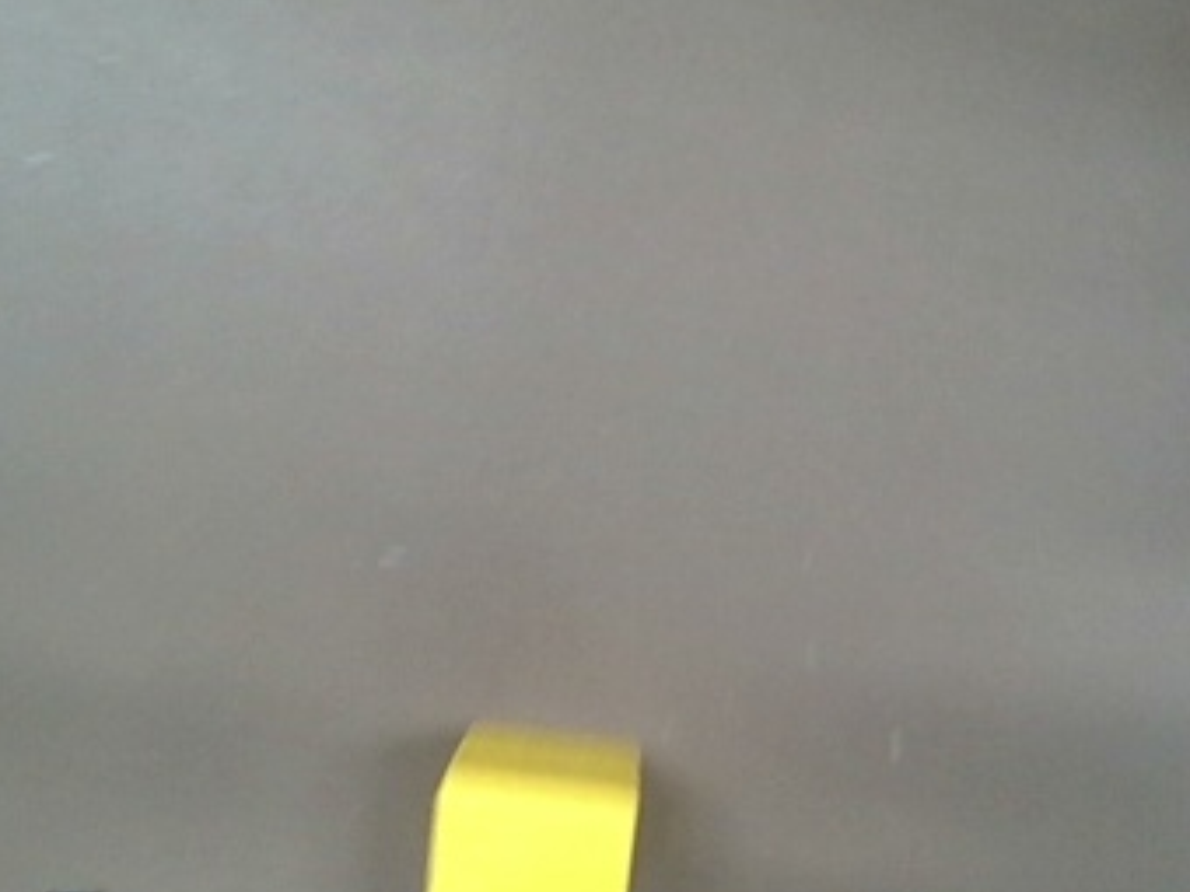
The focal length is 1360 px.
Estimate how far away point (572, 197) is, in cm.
37.6
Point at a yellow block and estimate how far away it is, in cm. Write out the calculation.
Pixel: (537, 809)
Opposite edges: (433, 849), (628, 871)
Size in pixels = √((628 − 433)² + (871 − 849)²) = 196 px
Physical size ≈ 4.8 cm
Depth = focal length × physical size ÷ size in pixels = 1360 × 4.8 ÷ 196 = 33.3 cm
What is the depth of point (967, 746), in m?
0.381
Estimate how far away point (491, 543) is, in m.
0.383
